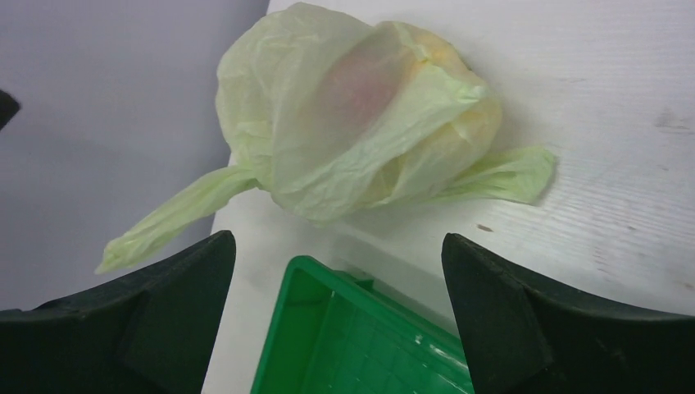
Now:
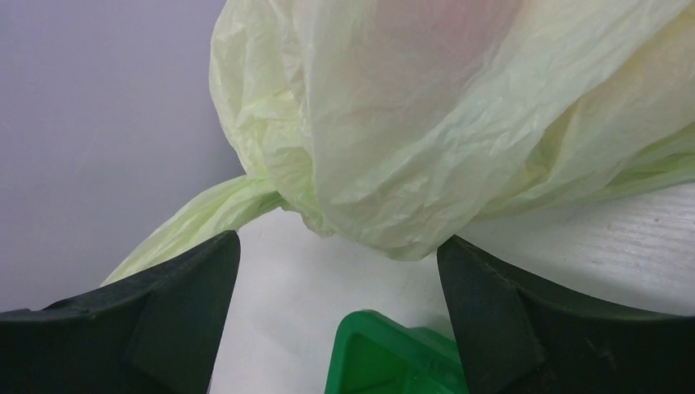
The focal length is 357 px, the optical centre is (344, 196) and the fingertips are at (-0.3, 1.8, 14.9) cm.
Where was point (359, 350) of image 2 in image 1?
[299, 278]
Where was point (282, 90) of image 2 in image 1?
[264, 119]
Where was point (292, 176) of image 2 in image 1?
[265, 170]
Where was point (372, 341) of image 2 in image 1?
[309, 274]
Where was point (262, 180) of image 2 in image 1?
[247, 170]
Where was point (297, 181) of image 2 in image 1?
[268, 174]
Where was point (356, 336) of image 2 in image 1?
[298, 270]
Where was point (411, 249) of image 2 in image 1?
[318, 221]
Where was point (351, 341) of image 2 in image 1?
[294, 273]
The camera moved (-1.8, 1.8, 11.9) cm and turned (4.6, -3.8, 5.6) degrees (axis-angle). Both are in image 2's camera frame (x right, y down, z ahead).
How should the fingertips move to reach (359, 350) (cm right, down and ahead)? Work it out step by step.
In image 1: (299, 278)
Lens distortion: small
With the camera's turn undone = (299, 278) rotated by (-4.6, 3.8, -5.6) degrees = (332, 311)
Parallax in y = 311 - 350 = -39 px
Pixels from centre = 311 - 196 = 115 px
Depth = (focal length × move down - pixels from centre × move ahead) / parallax = (357 × 1.8 - 115 × 11.9) / (-39) = (642.6 - 1368.5) / (-39) = -725.9 / (-39) = 18.6 cm
Right of the camera = (x - centre x) × depth / focal length = (359 - 344) × 18.6 / 357 = 0.8 cm
Down from the camera = (y - centre y) × depth / focal length = (350 - 196) × 18.6 / 357 = 8.0 cm
From the fingertips = (right, down, depth) - fingertips = (0.8, 8.0, 18.6) - (-0.3, 1.8, 14.9) = (1.1, 6.2, 3.7) cm
If I closed now, would that point be between the fingertips? no
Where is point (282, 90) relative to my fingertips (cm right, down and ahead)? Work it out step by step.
In image 1: (264, 119)
Lens distortion: small
With the camera's turn undone = (264, 119) rotated by (-4.6, 3.8, -5.6) degrees = (284, 156)
Parallax in y = 156 - 90 = 66 px
Pixels from centre = 156 - 196 = -40 px
Depth = (focal length × move down - pixels from centre × move ahead) / parallax = (357 × 1.8 - (-40) × 11.9) / 66 = (642.6 - (-476)) / 66 = 1118.6 / 66 = 16.9 cm
Right of the camera = (x - centre x) × depth / focal length = (282 - 344) × 16.9 / 357 = -2.9 cm
Down from the camera = (y - centre y) × depth / focal length = (90 - 196) × 16.9 / 357 = -5.0 cm
From the fingertips = (right, down, depth) - fingertips = (-2.9, -5.0, 16.9) - (-0.3, 1.8, 14.9) = (-2.6, -6.8, 2.0) cm
If I closed now, would that point be between the fingertips? no
